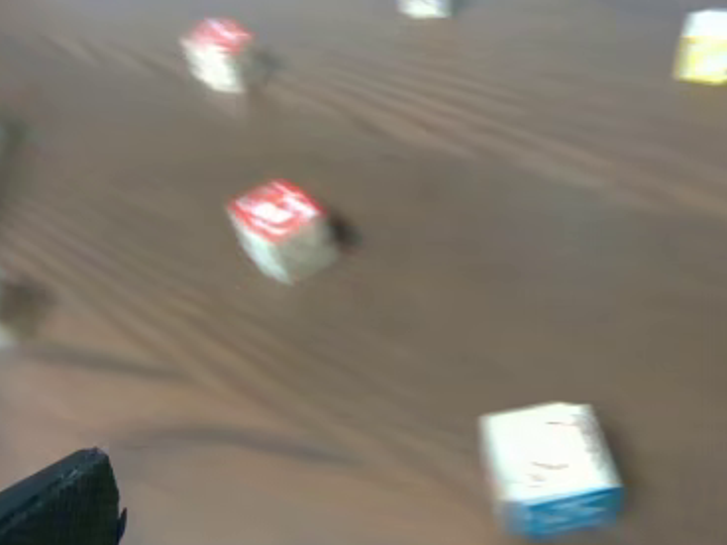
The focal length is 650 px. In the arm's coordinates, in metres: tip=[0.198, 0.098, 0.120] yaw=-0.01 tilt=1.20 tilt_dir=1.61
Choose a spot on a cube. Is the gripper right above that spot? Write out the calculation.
Cube: pixel (551, 466)
Where the gripper would land: below the image
Gap right in the image ≈ 0.028 m
Gap up in the image ≈ 0.053 m
Image right, in the arm's axes = (cos(yaw), sin(yaw)) = (cos(-0.01), sin(-0.01)) = (1.000, -0.010)
Image up, in the arm's axes = (-sin(yaw), cos(yaw)) = (0.010, 1.000)
Move = gap right × image right + gap up × image up = 0.028 × (1.000, -0.010) + 0.053 × (0.010, 1.000) = (0.029, 0.053) m
Target = tip + move = (0.198, 0.098) + (0.029, 0.053) = (0.227, 0.151) m
Distance to move = √(0.029² + 0.053²) = 0.060 m
Lined up (within 0.02 m)? 0.060 ≥ 0.02, so no
